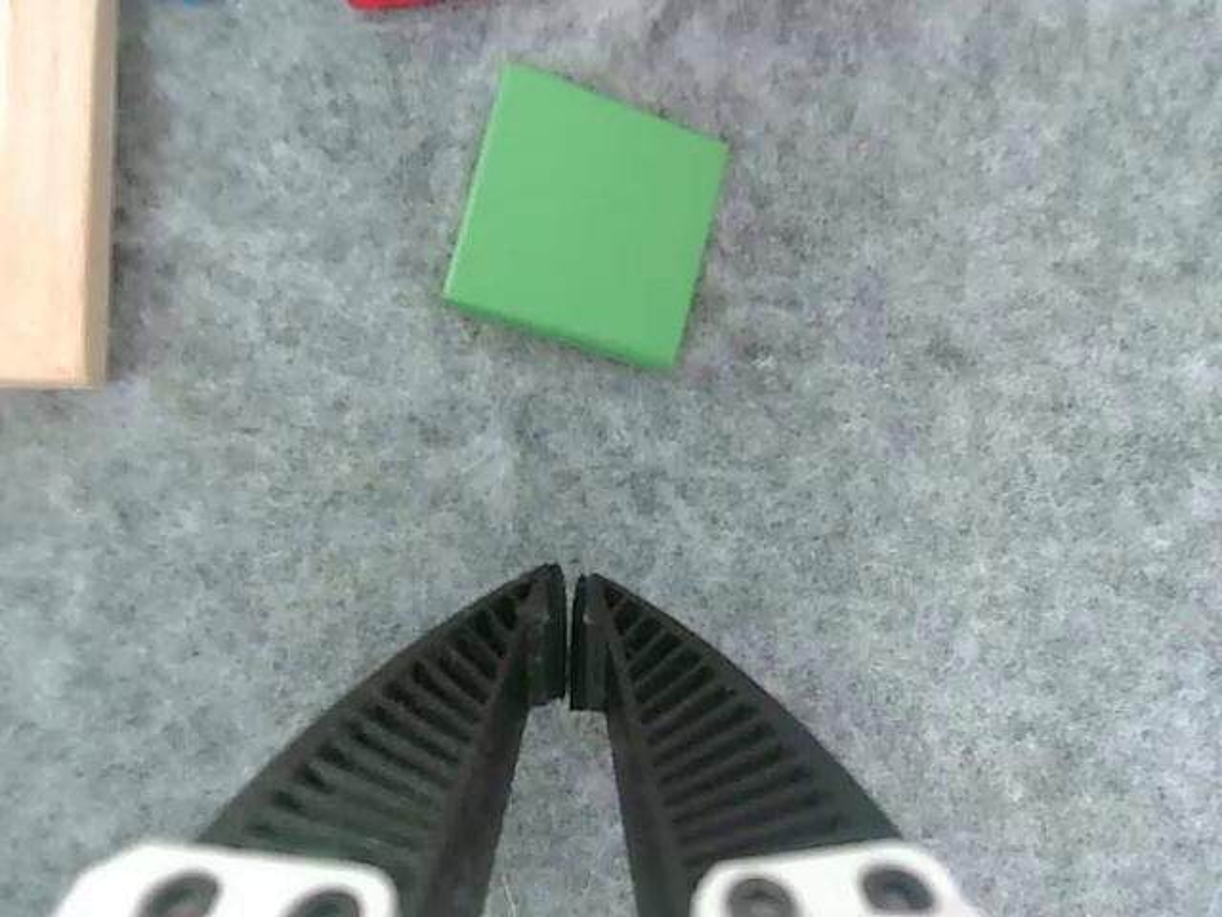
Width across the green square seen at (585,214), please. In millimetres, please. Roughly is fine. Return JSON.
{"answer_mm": 35}
